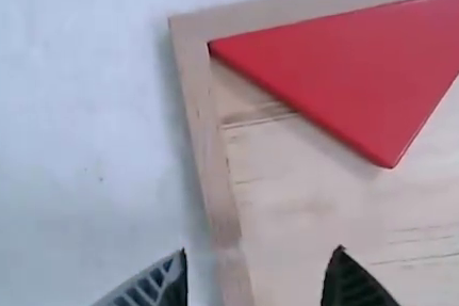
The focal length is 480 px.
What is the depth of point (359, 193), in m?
0.153
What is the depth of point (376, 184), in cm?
15.3
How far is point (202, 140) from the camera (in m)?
0.144
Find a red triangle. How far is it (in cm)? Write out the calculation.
Location: (373, 64)
Opposite edges: (363, 9), (395, 165)
Span in the image = sqrt((395 - 363)^2 + (165 - 9)^2) = 159 px
Actual span ≈ 4.8 cm
Depth = focal length * actual span / span in the image = 480 * 4.8 / 159 = 14.5 cm
